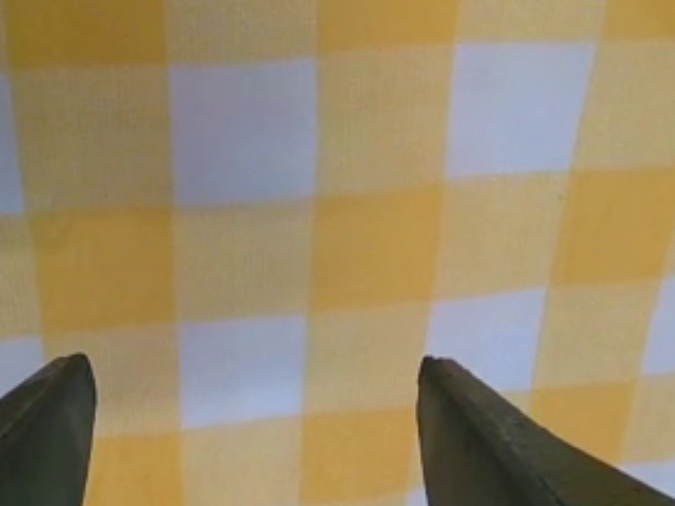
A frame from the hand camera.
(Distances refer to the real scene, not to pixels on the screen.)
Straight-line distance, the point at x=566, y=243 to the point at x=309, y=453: 6.8 cm.
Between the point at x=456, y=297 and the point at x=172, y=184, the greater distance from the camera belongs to the point at x=456, y=297.
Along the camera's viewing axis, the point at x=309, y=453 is 20.4 cm out.
